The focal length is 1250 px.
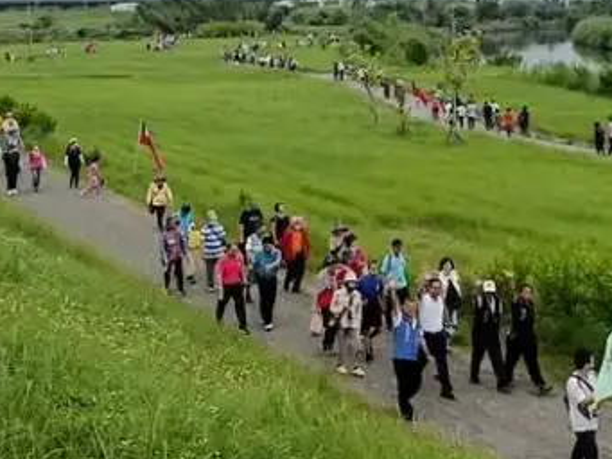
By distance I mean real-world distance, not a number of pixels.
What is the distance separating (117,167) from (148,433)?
27.5 m

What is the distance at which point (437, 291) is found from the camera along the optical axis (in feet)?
51.0

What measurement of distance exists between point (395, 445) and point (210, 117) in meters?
43.0

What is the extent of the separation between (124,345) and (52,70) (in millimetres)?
67237

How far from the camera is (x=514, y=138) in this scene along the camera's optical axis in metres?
46.8

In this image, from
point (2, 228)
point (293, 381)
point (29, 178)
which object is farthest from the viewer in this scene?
point (29, 178)

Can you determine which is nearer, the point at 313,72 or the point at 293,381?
the point at 293,381

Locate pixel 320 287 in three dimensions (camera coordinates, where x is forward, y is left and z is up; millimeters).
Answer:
(18090, -213, -838)

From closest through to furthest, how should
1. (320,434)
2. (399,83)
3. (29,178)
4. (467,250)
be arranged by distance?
(320,434) < (467,250) < (29,178) < (399,83)

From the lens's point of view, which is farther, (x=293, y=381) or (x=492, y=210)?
(x=492, y=210)

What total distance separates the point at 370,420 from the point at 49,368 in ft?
12.2

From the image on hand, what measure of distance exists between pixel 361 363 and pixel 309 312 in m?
2.77

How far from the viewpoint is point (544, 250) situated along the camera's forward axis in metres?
20.0

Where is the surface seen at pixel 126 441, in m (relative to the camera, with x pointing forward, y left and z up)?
(7.08, 0.98, -1.17)

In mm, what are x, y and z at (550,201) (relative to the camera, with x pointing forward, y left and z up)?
(30330, -6003, 675)

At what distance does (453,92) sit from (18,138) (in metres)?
23.0

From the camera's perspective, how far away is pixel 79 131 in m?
43.8

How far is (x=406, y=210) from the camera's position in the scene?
29012mm

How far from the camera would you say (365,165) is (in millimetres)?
36975

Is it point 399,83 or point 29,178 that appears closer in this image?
point 29,178

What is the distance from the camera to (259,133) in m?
46.2

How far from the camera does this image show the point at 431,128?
48.4 metres

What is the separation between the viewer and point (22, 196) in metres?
29.8
